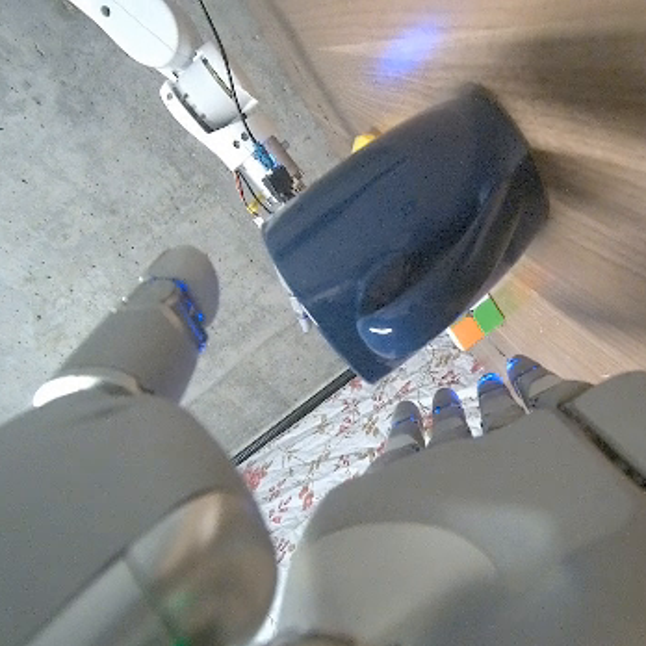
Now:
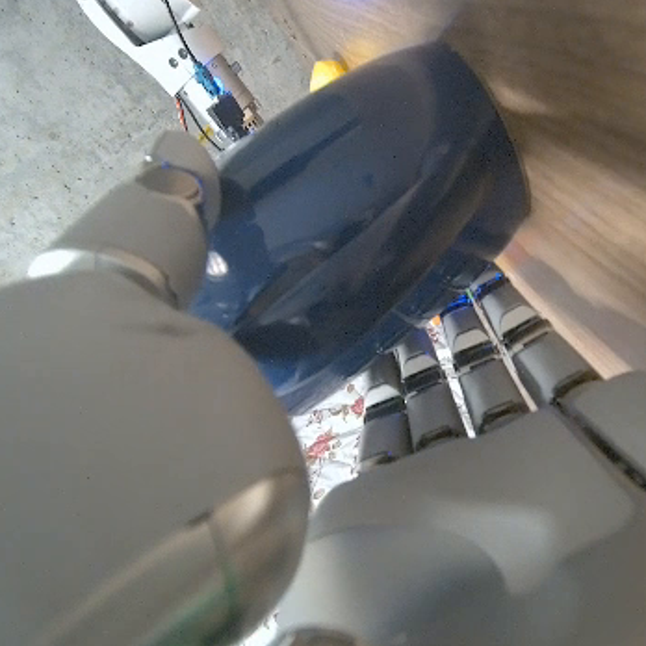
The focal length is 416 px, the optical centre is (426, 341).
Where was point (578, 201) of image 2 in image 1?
[595, 213]
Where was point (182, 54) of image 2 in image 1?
[244, 137]
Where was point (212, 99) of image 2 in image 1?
[267, 171]
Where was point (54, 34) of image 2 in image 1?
[121, 128]
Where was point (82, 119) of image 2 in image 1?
[139, 197]
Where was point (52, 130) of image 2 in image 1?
[113, 207]
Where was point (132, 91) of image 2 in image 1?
[183, 171]
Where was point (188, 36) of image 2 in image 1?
[250, 122]
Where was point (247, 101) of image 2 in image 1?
[294, 171]
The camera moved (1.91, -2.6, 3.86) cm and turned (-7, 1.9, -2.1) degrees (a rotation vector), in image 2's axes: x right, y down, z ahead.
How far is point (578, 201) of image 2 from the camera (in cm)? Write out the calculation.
In image 1: (595, 213)
Lens distortion: small, but non-square pixels can throw off triangulation
Estimated depth ~ 11.6 cm
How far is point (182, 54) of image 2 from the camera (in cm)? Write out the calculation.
In image 1: (244, 137)
Lens distortion: small, but non-square pixels can throw off triangulation
Estimated depth ~ 38.4 cm
